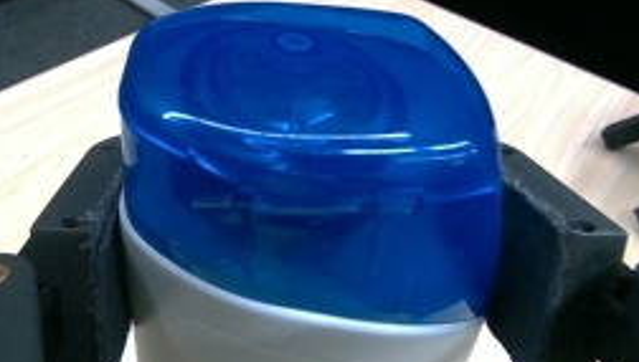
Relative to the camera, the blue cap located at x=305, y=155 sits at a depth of 7cm.
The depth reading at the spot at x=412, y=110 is 7cm.
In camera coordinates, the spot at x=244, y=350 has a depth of 8cm.
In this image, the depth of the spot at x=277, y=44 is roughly 8cm.
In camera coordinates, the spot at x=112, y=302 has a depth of 8cm.
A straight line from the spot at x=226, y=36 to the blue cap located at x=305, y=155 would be 3cm long.
